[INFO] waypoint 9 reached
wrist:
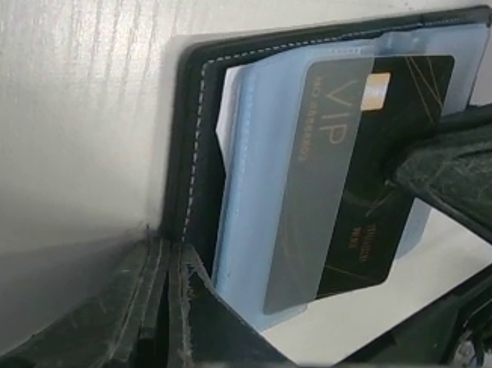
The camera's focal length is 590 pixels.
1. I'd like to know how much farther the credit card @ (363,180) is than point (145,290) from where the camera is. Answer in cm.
9.2
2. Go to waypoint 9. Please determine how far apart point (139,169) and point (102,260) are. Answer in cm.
2.4
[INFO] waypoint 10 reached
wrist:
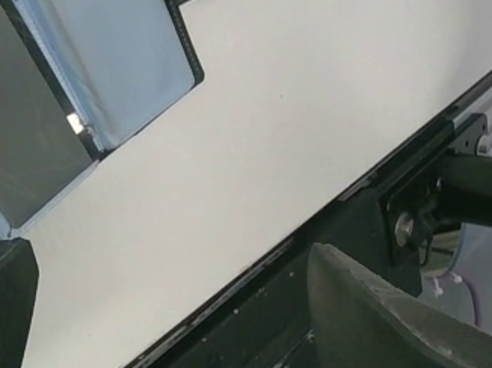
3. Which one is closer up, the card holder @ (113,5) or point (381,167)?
card holder @ (113,5)
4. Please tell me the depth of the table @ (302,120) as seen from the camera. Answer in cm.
40.1
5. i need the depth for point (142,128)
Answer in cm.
29.3
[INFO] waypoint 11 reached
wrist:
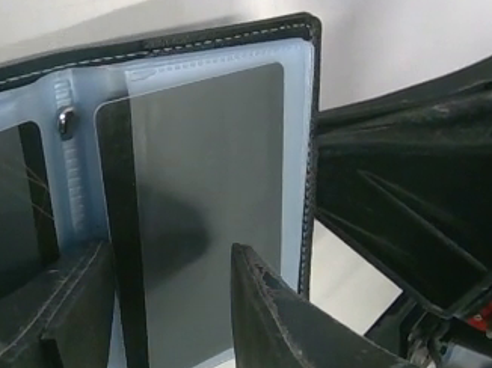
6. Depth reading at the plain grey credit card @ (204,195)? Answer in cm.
15.2
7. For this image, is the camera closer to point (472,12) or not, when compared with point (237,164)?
No.
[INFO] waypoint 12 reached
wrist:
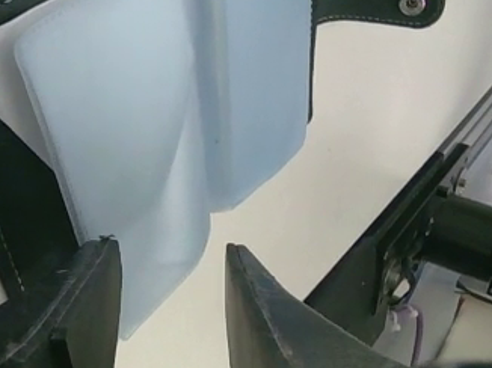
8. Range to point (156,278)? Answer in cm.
18.4
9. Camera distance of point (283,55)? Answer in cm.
21.1
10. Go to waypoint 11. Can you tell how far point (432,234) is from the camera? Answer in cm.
19.3
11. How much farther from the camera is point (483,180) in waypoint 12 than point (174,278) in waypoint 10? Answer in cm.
40.7
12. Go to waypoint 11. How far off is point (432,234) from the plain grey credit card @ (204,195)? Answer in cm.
8.1
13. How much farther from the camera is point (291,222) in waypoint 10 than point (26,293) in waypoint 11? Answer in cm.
30.9
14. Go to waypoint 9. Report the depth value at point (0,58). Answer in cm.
9.8
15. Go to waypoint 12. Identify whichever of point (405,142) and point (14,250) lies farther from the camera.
point (405,142)
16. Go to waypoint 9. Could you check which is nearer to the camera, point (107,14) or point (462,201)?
point (107,14)
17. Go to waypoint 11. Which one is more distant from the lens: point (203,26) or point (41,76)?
point (203,26)
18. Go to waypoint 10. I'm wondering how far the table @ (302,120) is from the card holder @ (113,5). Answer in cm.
17.0
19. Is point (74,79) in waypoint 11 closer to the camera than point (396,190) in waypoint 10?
Yes.
